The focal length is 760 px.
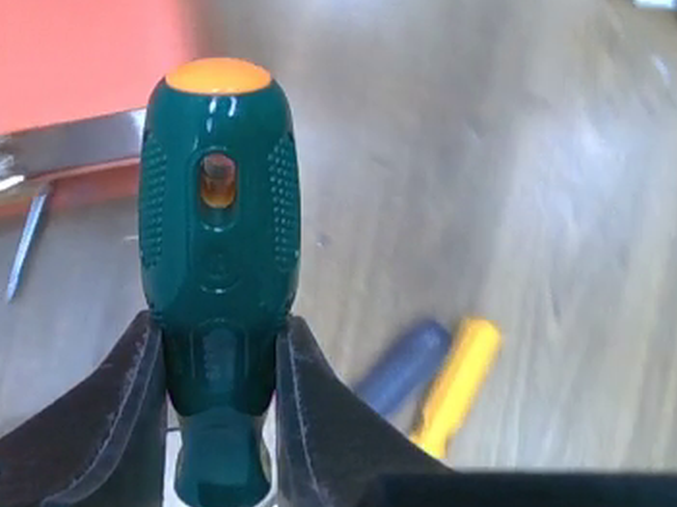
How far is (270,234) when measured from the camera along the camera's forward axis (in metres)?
0.122

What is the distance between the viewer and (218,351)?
4.70 inches

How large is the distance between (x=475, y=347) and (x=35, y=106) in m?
0.222

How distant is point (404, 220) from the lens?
36.9 centimetres

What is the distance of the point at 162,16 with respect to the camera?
220 mm

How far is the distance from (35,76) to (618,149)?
0.277 m

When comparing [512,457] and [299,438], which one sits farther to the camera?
[512,457]

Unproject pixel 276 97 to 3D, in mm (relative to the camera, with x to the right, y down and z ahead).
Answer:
(-10, -25, 119)

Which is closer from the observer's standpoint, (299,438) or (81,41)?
(299,438)

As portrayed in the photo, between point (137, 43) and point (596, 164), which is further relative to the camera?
point (596, 164)

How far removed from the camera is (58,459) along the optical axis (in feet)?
0.251

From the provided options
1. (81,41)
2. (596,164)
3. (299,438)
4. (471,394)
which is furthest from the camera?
(596,164)

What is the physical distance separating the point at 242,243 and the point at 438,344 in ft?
0.813

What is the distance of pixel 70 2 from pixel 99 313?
0.175 metres

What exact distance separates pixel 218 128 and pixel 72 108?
12.1 cm

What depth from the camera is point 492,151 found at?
1.228 feet

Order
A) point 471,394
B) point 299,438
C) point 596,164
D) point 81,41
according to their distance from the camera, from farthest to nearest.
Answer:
point 596,164
point 471,394
point 81,41
point 299,438

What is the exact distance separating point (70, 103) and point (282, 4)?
182 mm

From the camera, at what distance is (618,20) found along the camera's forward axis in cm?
38.3

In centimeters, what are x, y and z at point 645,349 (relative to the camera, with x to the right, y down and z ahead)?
(14.4, 4.5, 37.3)

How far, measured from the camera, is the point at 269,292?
0.412 ft

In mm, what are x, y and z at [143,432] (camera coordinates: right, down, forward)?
(-23, 21, 86)

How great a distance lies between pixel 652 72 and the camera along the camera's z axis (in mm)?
382
